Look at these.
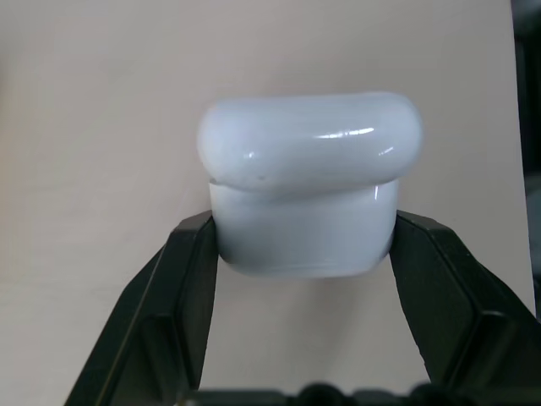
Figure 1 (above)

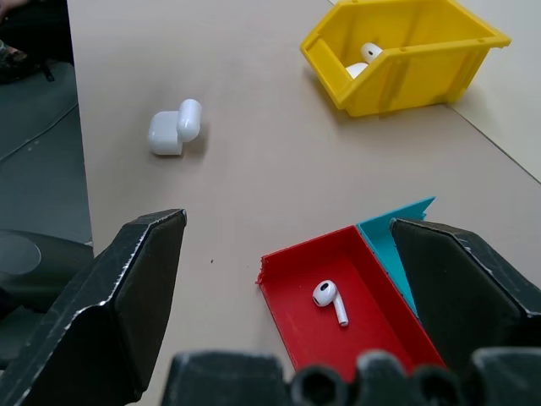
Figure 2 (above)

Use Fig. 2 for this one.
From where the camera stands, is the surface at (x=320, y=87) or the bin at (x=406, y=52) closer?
the bin at (x=406, y=52)
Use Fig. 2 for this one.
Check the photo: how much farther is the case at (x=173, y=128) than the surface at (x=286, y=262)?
69 millimeters
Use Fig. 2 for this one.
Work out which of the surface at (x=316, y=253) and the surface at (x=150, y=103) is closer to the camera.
the surface at (x=316, y=253)
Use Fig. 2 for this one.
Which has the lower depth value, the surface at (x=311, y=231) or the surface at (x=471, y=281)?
the surface at (x=471, y=281)
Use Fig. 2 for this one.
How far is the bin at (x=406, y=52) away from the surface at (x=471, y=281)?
285 millimeters
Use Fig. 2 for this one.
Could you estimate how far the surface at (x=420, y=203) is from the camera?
248 millimeters
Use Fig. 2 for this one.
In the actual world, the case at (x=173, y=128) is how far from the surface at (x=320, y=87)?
180 millimeters
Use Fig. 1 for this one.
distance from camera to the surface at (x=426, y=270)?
73 millimeters
